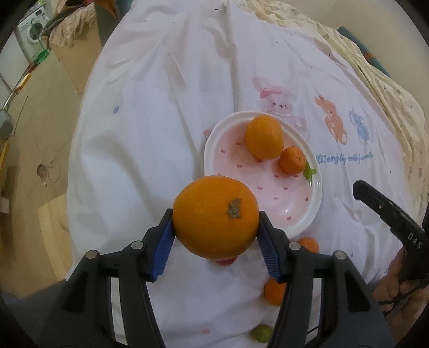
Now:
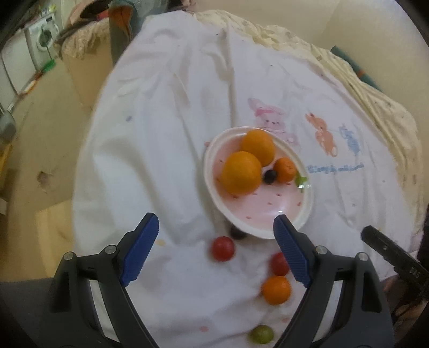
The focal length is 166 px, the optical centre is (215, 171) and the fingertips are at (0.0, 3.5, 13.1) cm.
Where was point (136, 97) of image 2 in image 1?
[126, 83]
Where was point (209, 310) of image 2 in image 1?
[211, 312]
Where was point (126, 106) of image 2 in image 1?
[114, 95]
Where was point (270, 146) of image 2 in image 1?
[277, 135]
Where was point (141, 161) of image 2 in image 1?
[132, 158]
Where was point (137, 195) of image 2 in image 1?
[128, 196]
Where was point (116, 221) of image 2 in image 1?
[109, 226]
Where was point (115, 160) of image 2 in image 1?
[104, 158]
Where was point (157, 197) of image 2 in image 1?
[150, 197]
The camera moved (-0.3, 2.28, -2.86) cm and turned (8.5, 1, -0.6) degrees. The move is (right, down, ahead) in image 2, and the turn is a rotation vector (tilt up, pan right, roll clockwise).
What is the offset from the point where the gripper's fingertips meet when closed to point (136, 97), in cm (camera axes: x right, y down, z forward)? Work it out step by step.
Match in image 1: (126, 83)
Lens distortion: too large to triangulate
Estimated depth: about 23.3 cm
Right of the camera: about -13.1 cm
Down from the camera: about -12.4 cm
Offset = (right, down, depth) - fingertips = (-13.1, -12.4, 23.3) - (0.0, 3.5, 13.1) = (-13.1, -15.9, 10.2) cm
Between the fingers? no
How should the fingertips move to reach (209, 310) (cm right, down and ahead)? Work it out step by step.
Match in image 1: (211, 312)
Lens distortion: too large to triangulate
Estimated depth: about 14.8 cm
Right of the camera: about -0.7 cm
Down from the camera: about 16.9 cm
Offset = (right, down, depth) - fingertips = (-0.7, 16.9, 14.8) - (0.0, 3.5, 13.1) = (-0.7, 13.4, 1.7) cm
Between the fingers? no
